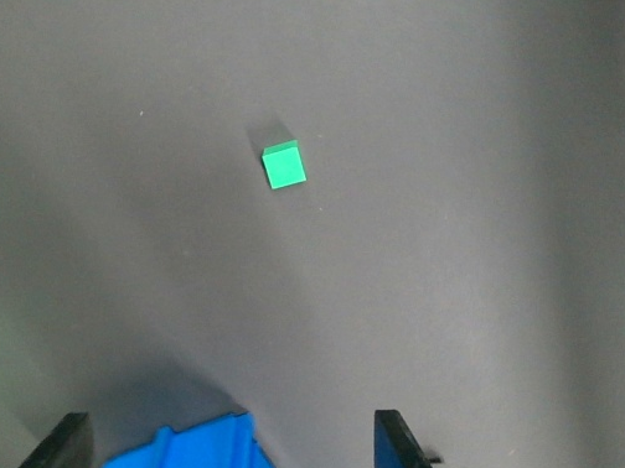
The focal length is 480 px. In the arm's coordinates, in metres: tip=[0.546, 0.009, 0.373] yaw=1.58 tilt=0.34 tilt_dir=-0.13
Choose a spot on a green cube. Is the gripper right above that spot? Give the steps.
Green cube: pixel (282, 160)
Spot straight below the gripper: (271, 180)
Error right in the image ≈ 0.011 m
Error up in the image ≈ 0.020 m
Image right, in the arm's axes = (cos(yaw), sin(yaw)) = (cos(1.58), sin(1.58)) = (-0.009, 1.000)
Image up, in the arm's axes = (-sin(yaw), cos(yaw)) = (-1.000, -0.009)
Move = error right × image right + error up × image up = 0.011 × (-0.009, 1.000) + 0.020 × (-1.000, -0.009) = (-0.020, 0.011) m
New position = tip + move = (0.546, 0.009) + (-0.020, 0.011) = (0.526, 0.020) m
Length of the move = √((-0.020)² + 0.011²) = 0.023 m
Lined up (within 0.02 m)? 0.023 ≥ 0.02, so no
